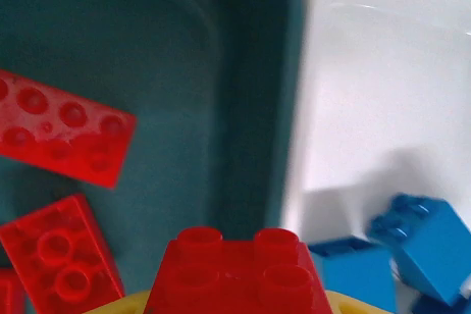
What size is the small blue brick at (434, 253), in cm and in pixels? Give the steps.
Physical span ≈ 5.1 cm
Edges: (392, 200), (460, 286)
Span in pixels = √((460 - 392)² + (286 - 200)²) = 110 px
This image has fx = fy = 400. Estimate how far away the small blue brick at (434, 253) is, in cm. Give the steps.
Depth = focal length × physical span / span in pixels = 400 × 5.1 / 110 = 18.5 cm
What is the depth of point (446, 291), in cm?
18.6
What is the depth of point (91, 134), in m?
0.162
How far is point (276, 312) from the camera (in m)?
0.063
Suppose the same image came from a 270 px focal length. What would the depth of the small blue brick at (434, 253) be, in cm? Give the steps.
Depth = focal length × physical span / span in pixels = 270 × 5.1 / 110 = 12.5 cm
